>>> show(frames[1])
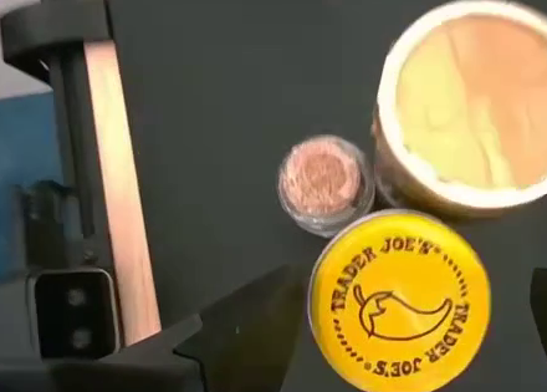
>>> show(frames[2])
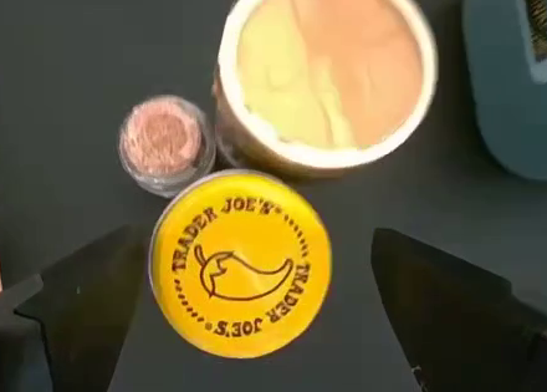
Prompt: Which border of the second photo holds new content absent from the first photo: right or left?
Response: right

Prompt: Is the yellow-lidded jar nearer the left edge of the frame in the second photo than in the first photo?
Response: yes

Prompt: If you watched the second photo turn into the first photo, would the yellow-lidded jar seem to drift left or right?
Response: right

